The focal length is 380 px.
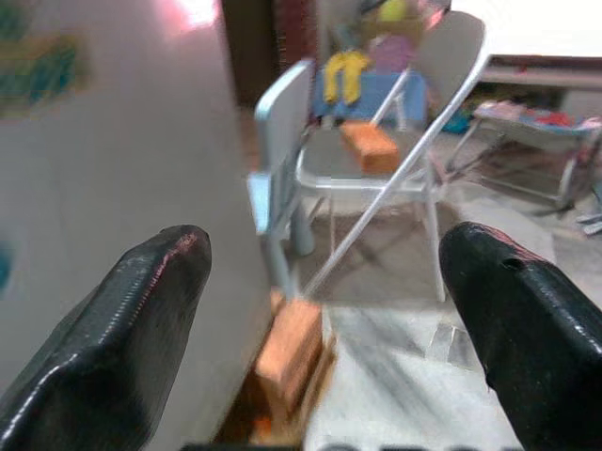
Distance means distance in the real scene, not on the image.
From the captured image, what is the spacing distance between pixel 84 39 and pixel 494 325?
38.0cm

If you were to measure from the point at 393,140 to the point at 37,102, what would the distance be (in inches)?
37.83

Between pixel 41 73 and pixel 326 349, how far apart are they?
2.712ft

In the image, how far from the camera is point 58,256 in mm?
333

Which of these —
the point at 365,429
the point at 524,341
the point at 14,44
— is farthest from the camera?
the point at 365,429

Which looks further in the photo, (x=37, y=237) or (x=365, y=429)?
(x=365, y=429)

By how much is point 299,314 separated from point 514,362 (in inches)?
32.48

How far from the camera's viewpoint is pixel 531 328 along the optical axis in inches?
2.66

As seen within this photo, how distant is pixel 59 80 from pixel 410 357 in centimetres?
94.8

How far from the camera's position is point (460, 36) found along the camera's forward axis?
859mm

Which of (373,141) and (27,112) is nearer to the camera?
(27,112)

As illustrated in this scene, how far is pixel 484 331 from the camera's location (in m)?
0.082

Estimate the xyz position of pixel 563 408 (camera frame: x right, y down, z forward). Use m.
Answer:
(0.043, 0.030, 0.062)

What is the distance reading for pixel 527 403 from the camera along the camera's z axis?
0.069 m

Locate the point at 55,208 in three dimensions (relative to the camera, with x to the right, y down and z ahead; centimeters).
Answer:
(-21.1, -1.5, 32.4)

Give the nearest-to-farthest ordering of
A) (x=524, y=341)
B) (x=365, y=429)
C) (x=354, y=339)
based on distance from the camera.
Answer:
1. (x=524, y=341)
2. (x=365, y=429)
3. (x=354, y=339)

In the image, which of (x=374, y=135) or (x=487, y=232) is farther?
(x=374, y=135)

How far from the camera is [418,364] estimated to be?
96.9cm

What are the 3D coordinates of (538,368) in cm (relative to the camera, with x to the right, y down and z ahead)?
(4.1, 2.5, 6.6)

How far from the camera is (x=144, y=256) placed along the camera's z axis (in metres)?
0.075

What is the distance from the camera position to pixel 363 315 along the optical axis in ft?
3.628

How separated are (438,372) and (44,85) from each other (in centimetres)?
96.9

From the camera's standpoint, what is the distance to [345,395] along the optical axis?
0.919 metres
